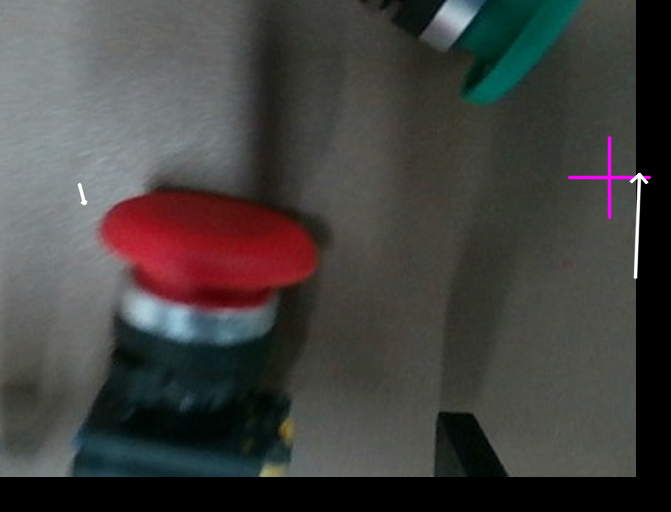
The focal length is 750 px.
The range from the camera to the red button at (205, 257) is 4.7 inches.
